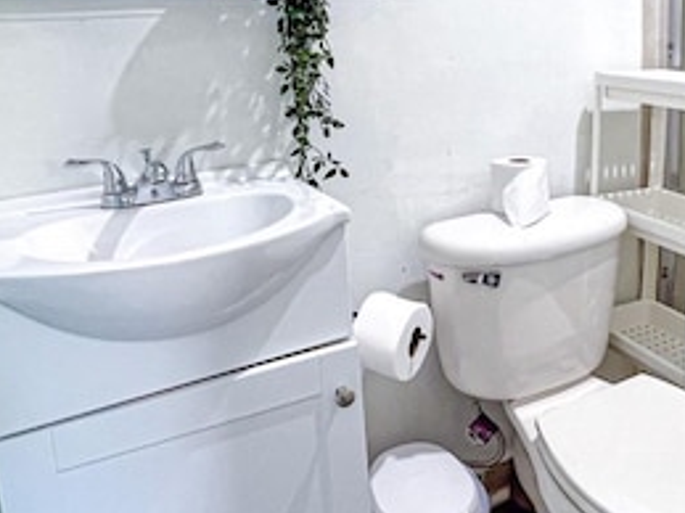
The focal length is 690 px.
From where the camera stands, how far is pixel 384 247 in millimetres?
1383

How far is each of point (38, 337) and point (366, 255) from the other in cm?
61

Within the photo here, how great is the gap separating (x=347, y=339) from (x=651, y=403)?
22.1 inches

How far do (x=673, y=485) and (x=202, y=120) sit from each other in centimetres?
94

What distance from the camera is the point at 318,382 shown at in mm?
1059

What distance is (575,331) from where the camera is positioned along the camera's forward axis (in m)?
1.32

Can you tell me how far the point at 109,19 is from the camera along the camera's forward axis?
44.1 inches

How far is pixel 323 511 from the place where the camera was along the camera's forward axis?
1124mm

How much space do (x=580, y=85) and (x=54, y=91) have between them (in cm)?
101

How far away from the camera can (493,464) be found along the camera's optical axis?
62.3 inches

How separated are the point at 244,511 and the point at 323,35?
0.74 metres

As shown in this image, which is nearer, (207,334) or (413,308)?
(207,334)

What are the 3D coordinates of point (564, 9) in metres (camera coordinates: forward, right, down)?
(1.37, 0.48, -0.53)

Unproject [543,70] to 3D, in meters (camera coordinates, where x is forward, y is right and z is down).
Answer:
(1.39, 0.43, -0.40)

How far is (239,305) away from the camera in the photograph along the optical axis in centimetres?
97

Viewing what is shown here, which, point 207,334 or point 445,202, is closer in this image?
point 207,334

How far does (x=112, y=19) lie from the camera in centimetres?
112

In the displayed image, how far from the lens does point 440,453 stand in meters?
1.41

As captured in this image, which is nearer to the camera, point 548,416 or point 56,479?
point 56,479

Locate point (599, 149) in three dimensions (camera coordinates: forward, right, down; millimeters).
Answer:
(1469, 582, -240)

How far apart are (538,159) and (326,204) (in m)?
0.50
